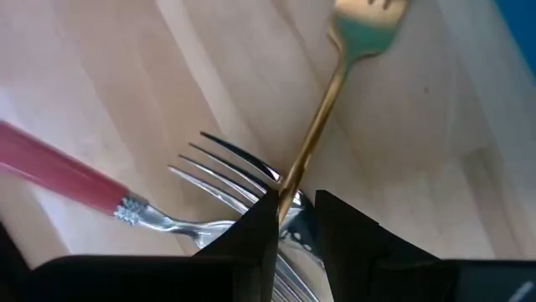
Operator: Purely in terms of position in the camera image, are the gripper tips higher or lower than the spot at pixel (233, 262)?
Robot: Higher
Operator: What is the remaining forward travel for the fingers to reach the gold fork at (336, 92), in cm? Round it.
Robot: ~1 cm
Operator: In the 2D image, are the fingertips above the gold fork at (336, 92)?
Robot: No
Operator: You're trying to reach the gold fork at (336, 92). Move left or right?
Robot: Right
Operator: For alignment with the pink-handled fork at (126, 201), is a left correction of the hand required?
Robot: Yes
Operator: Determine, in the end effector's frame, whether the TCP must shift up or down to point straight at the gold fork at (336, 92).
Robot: Up
